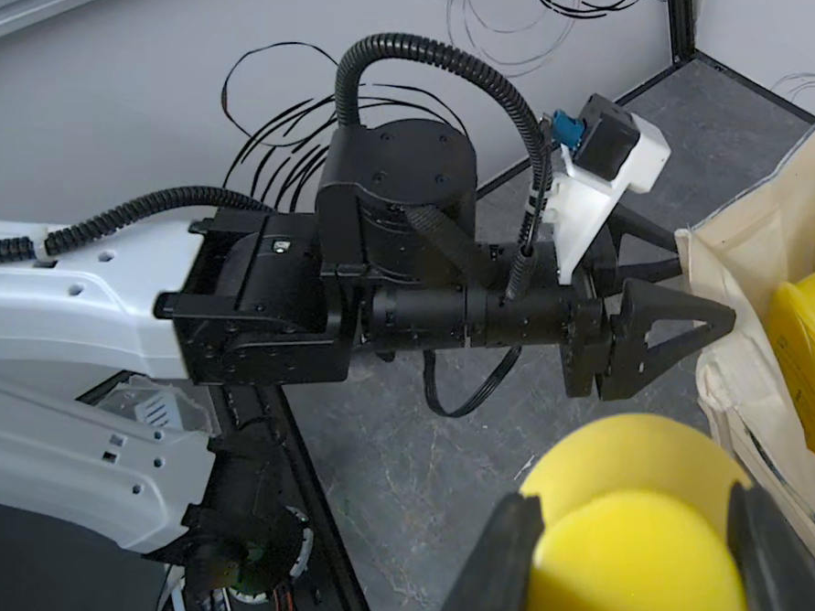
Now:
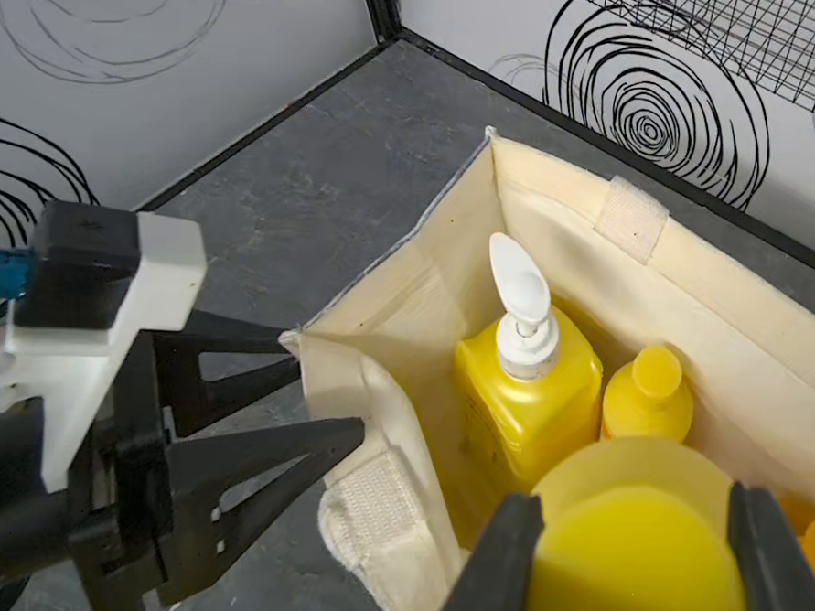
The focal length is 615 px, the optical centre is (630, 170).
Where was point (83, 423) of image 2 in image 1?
[587, 240]
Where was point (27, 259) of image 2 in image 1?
[582, 123]
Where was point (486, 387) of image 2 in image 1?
[811, 319]
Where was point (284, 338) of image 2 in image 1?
[679, 233]
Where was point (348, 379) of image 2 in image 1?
[714, 281]
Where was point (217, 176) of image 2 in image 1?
hidden
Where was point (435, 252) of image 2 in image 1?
[781, 198]
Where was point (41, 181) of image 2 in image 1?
hidden
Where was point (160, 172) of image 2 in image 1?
[515, 151]
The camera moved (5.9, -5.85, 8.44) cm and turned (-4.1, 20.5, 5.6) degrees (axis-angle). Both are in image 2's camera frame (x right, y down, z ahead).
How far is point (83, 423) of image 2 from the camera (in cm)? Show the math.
Same point in image 1: (587, 240)
Lens distortion: small, but non-square pixels can throw off triangulation
Depth by eye ≈ 21.8 cm
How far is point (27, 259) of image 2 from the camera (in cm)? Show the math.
Same point in image 1: (582, 123)
Lens distortion: small
With the camera's turn undone = (582, 123) rotated by (4.1, -20.5, -5.6) degrees = (335, 88)
Shift in x = 335 - 27 = 308 px
Pixels from centre = 335 - 630 = -295 px
Depth = (focal length · move right - pixels from centre · move ahead) / shift = (615 · 5.9 - (-295) · 8.44) / 308 = (3628.5 - (-2489.8)) / 308 = 6118.3 / 308 = 19.9 cm
